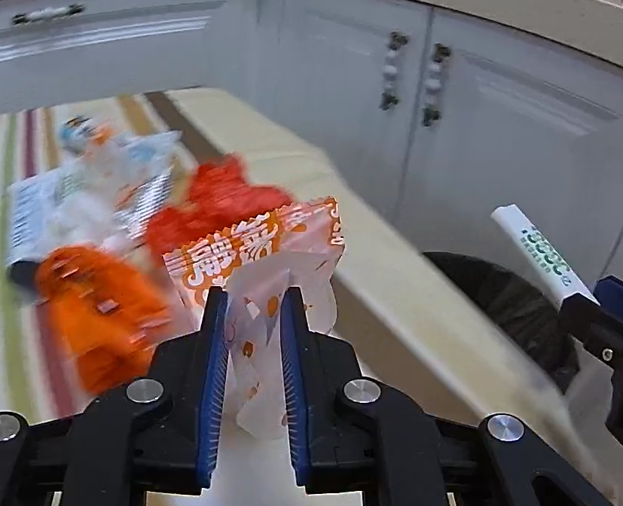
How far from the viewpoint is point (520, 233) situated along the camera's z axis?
0.711 feet

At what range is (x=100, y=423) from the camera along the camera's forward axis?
66mm

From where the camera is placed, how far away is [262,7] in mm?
800

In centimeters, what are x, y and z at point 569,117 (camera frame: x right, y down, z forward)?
(30.5, -14.4, 46.4)

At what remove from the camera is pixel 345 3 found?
649mm

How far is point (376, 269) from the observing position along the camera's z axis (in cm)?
27.7

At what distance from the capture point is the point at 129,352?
0.163m

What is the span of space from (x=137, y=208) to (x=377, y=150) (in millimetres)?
518

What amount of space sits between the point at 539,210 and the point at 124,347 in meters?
0.530

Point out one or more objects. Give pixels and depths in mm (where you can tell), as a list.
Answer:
- bin [504, 297]: 566 mm
- printed white wrapper [90, 199]: 229 mm
- orange-and-white snack wrapper [255, 267]

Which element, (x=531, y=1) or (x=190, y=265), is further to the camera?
(x=531, y=1)

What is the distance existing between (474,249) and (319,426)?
0.620 m

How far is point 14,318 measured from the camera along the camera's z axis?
208mm

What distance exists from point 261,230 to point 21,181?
27.6cm

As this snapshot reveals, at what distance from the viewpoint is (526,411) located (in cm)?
20.1

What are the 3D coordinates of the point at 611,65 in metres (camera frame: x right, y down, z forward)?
(0.332, -0.185, 0.397)

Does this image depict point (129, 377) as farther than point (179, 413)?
Yes

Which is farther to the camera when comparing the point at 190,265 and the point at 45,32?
the point at 45,32
